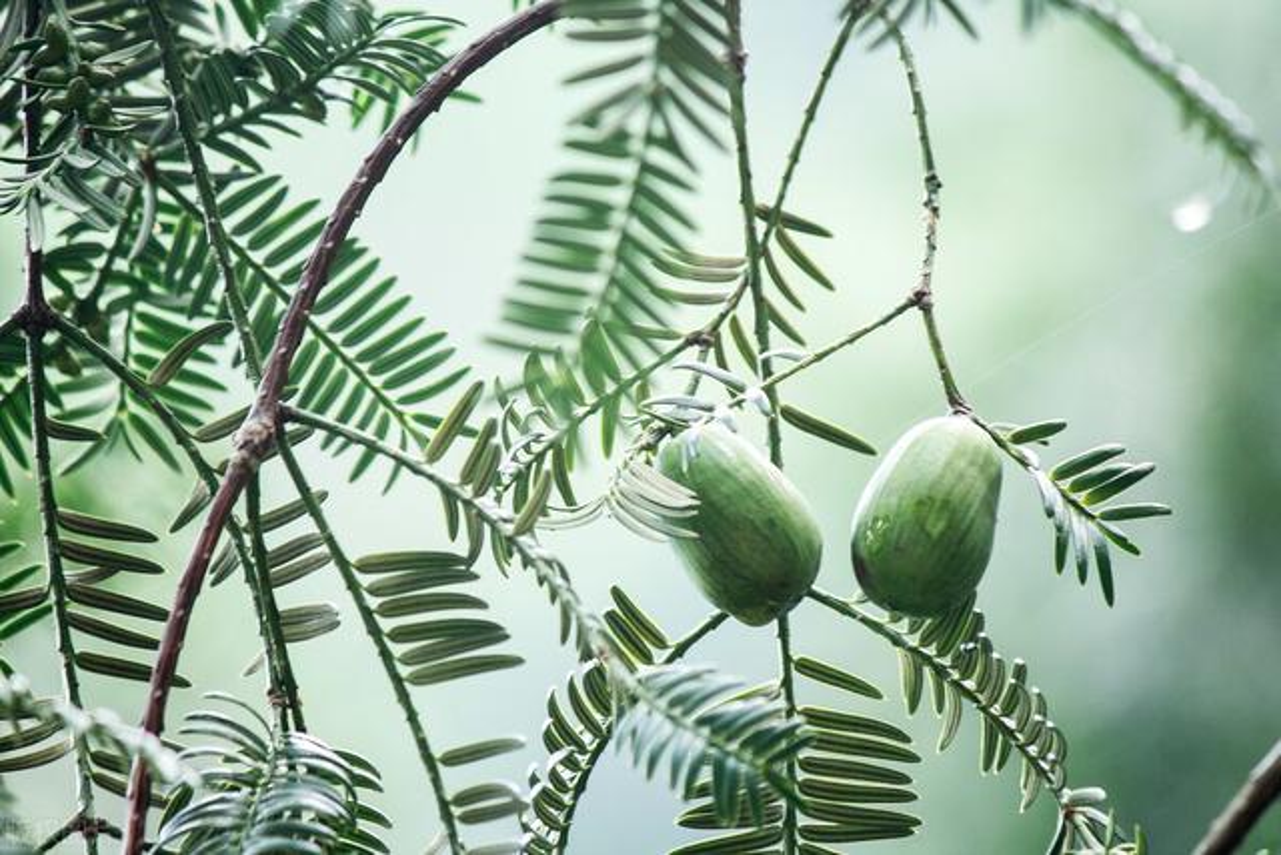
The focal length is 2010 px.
- Checking: how far is the fern-like foliage near [341, 329] from my camera right now? Report lengths in centimetres. Digits only.
= 34.1
- check: width of the green fruit near [743, 525] < 4.2 cm?
= Yes.
- Along its longest axis, how long is the green fruit near [743, 525]? Report lengths in centimetres. Digits only.
= 3.0
- How far is the fern-like foliage near [341, 329] from the green fruit near [743, 525]? Report lengths in centimetres. Digits only.
= 8.5
- i need the depth for the green fruit near [743, 525]
Report lengths in centimetres. Digits only.
= 29.8
